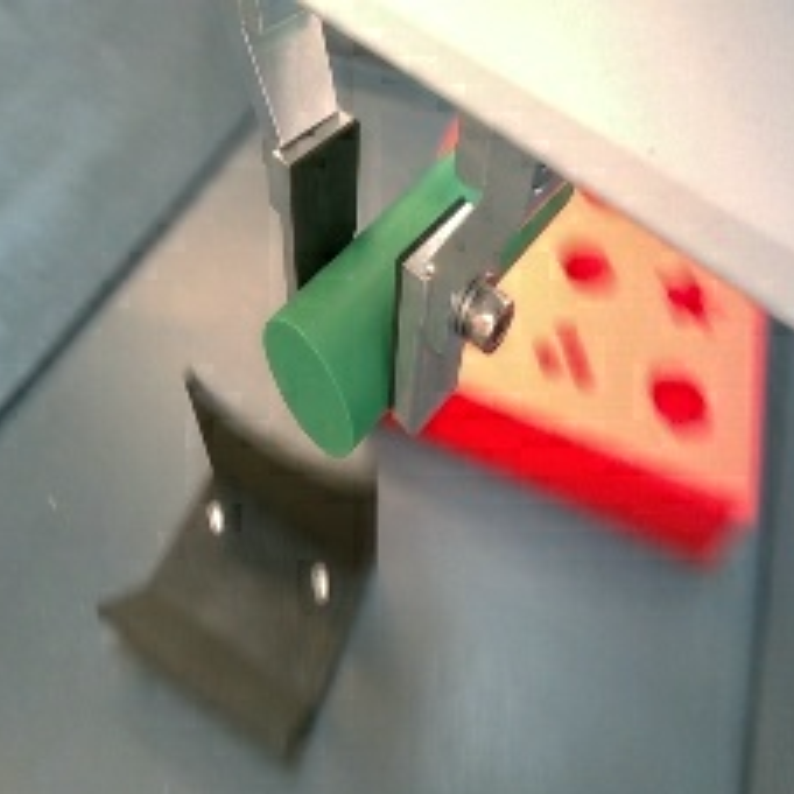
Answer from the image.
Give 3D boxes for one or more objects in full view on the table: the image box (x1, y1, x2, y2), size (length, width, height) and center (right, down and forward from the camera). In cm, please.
1. dark metal bracket: [101, 374, 378, 756]; [11.7, 10.5, 5.7]; [-8.5, 8.3, 29.2] cm

